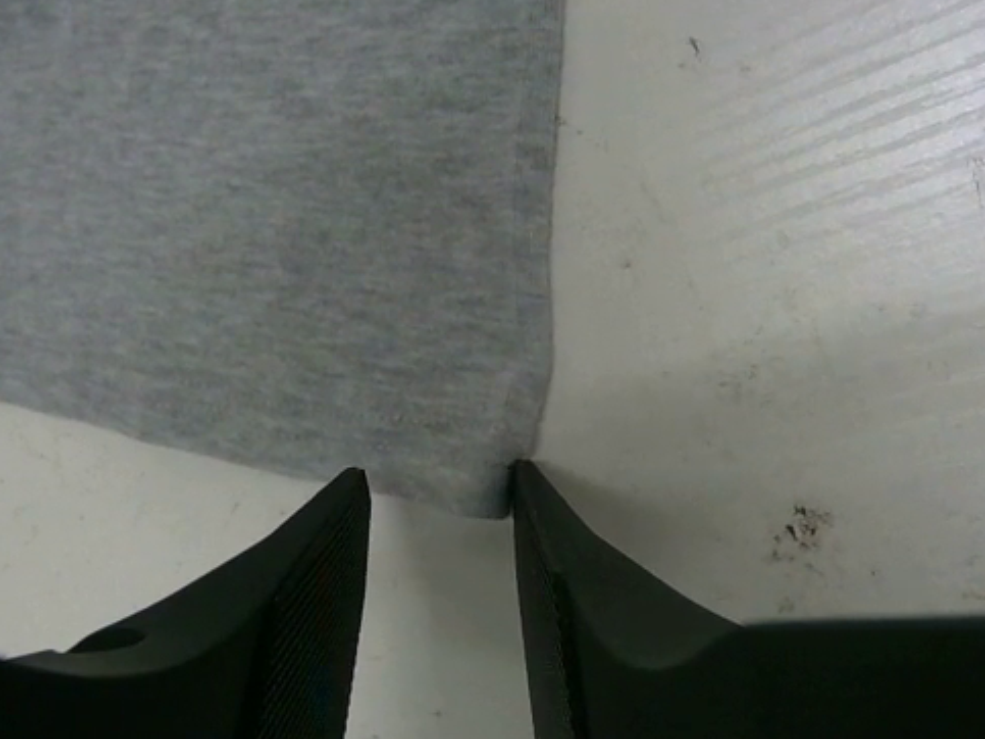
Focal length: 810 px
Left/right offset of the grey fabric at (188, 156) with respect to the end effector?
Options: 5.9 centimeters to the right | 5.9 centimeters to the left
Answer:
5.9 centimeters to the left
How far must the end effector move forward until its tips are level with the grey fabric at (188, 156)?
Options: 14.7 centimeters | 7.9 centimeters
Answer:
7.9 centimeters
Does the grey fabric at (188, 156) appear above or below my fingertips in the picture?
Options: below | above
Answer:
above
